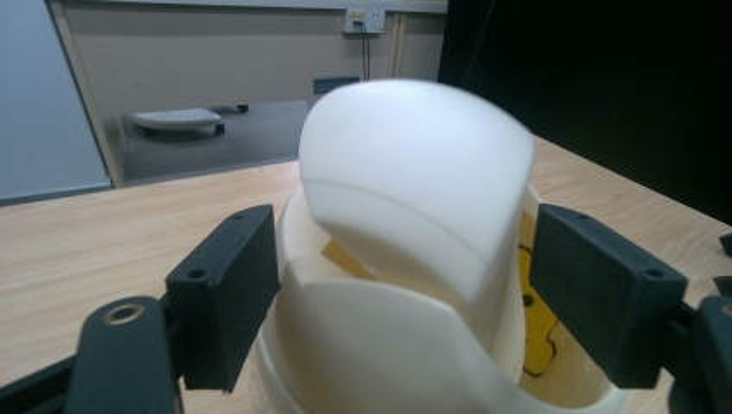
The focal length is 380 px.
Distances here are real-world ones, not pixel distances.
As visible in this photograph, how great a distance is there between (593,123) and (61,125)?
5.784 ft

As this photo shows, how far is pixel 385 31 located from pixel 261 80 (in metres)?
0.55

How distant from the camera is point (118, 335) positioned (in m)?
0.06

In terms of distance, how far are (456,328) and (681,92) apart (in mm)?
1356

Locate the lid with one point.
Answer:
[415,192]

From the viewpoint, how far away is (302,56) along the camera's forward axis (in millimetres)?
1439

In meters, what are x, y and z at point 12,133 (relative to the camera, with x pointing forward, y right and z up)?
(1.139, -1.081, 0.226)

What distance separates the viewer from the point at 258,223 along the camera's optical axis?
0.09 meters

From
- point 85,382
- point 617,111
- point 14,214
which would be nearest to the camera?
point 85,382

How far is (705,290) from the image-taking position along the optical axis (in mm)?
364

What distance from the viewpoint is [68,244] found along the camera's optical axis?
0.34 m

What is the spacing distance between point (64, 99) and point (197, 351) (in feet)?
4.78

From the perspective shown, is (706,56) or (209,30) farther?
(209,30)

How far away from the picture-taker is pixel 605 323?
0.07 meters

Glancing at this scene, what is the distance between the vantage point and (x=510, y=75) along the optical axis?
4.994 ft

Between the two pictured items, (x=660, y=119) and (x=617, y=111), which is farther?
(x=617, y=111)

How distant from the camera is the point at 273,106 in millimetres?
2291

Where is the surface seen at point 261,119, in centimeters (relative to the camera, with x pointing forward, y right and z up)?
(209.2, -58.6, 48.9)
